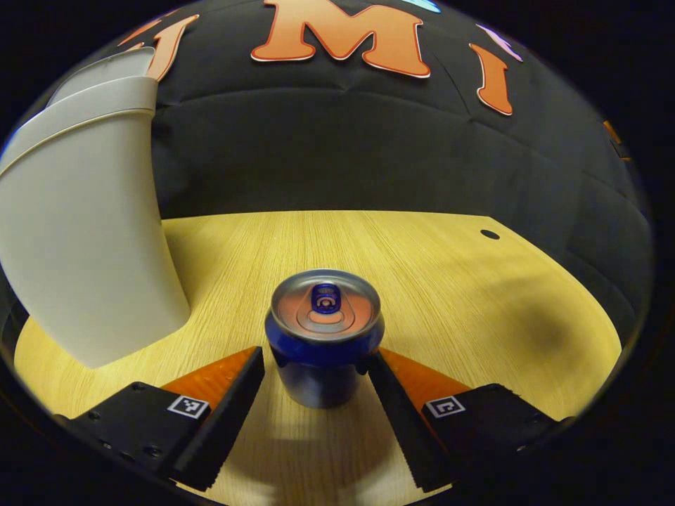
Nearer to camera: point x=258, y=164, or point x=171, y=279?
Point x=171, y=279.
Now find how far point x=171, y=279 is from point x=258, y=164. (Unit: inches)
Around 13 inches.
the depth at point x=271, y=294, in inches?
Around 11 inches.
